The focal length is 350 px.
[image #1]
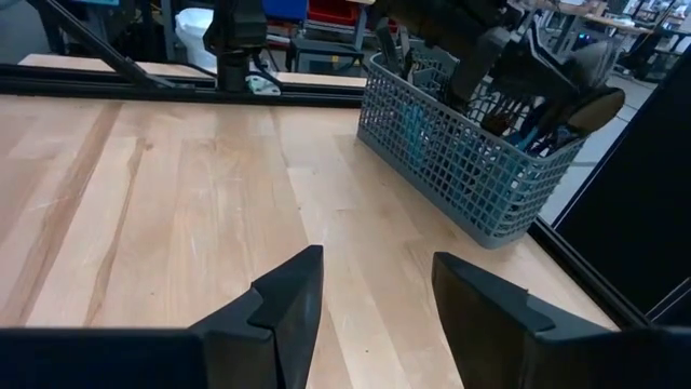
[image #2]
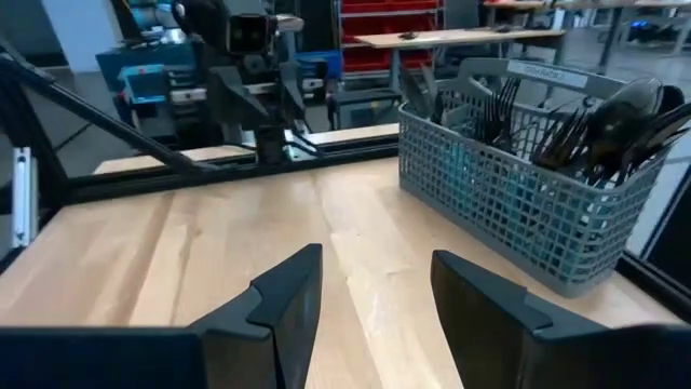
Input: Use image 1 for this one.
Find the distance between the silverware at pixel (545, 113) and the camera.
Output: 35.1 cm
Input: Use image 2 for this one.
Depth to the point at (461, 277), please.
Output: 8.3 cm
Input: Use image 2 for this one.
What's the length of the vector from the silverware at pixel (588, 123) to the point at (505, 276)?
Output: 18.1 cm
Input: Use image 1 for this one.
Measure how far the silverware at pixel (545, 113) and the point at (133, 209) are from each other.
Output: 44.5 cm
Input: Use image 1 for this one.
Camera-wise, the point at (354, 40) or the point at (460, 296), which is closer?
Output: The point at (460, 296)
